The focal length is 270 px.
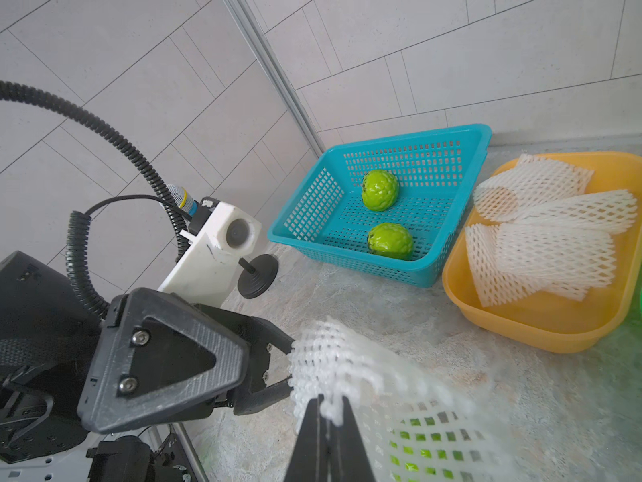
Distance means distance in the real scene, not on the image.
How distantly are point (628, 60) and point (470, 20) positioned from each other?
21.2 centimetres

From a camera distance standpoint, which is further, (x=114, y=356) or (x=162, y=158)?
(x=162, y=158)

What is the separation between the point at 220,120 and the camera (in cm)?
69.0

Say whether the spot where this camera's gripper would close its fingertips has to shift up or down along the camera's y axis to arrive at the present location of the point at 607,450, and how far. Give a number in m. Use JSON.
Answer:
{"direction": "down", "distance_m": 0.120}

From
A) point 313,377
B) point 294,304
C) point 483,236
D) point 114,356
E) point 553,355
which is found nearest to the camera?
point 313,377

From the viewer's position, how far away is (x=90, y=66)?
534 mm

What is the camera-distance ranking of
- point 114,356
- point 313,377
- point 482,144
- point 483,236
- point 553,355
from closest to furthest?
point 313,377
point 114,356
point 553,355
point 483,236
point 482,144

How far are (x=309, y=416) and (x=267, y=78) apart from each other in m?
0.817

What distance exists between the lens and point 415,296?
0.418 m

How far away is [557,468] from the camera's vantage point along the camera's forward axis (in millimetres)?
235

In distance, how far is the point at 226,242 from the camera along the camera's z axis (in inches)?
6.20

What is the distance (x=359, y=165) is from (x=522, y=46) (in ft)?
1.040

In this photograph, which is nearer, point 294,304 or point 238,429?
point 238,429

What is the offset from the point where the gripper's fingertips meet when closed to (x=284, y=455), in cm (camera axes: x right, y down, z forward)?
(-5.5, 23.2, 28.3)

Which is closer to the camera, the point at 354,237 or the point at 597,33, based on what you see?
the point at 597,33

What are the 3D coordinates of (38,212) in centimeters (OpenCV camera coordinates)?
(-52.0, -4.8, 51.5)

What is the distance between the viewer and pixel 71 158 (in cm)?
53.3

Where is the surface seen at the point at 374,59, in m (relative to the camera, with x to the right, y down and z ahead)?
(0.110, -0.343, 0.565)

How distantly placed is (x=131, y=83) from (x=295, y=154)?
1.330 ft

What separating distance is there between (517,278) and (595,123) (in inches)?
11.89

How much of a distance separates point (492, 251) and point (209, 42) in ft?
2.345

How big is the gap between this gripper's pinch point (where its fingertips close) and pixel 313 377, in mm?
13

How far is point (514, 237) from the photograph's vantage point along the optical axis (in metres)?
0.324

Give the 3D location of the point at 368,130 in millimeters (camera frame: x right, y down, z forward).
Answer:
(124, -265, 712)

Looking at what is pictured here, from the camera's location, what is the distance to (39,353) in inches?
5.74

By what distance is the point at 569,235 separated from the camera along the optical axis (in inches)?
11.59

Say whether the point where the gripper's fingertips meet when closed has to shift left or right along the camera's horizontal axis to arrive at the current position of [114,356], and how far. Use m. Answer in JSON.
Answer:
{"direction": "left", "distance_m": 0.107}
